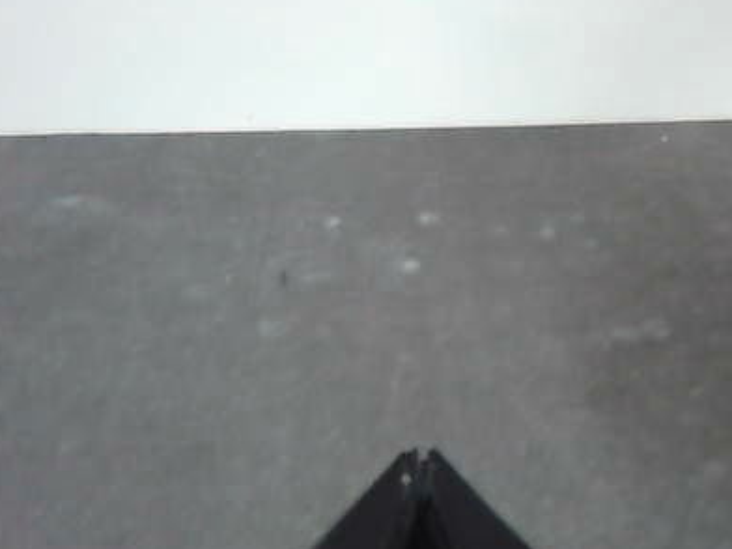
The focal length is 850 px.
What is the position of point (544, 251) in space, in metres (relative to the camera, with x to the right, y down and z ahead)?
(0.109, -0.014, 0.512)

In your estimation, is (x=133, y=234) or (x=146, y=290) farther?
(x=133, y=234)

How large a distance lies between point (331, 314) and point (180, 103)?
13.15 inches

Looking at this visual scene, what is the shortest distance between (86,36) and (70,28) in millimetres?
13

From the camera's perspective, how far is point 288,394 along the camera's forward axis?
0.39 meters

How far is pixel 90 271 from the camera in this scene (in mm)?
502

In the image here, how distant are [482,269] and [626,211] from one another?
13.2 cm

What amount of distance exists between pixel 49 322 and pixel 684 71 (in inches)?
21.44

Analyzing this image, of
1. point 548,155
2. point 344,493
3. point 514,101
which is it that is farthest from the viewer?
point 514,101

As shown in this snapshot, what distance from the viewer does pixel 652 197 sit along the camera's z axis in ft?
1.92

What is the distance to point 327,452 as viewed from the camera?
0.35 metres

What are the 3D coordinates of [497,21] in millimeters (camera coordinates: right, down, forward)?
(107, -205, 691)

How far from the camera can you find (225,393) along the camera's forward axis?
391 millimetres

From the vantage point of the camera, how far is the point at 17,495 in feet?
1.10

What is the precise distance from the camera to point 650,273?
485mm

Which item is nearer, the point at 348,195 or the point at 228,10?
the point at 348,195

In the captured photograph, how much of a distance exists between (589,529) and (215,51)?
0.51 meters

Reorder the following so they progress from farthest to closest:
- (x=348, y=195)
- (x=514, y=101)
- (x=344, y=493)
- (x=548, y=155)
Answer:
(x=514, y=101) → (x=548, y=155) → (x=348, y=195) → (x=344, y=493)

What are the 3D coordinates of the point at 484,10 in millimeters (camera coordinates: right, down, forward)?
(96, -212, 686)

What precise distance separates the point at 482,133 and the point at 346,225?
212 millimetres

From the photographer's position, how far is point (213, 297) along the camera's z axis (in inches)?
18.53

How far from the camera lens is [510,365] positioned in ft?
1.33

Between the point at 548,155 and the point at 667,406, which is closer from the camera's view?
the point at 667,406
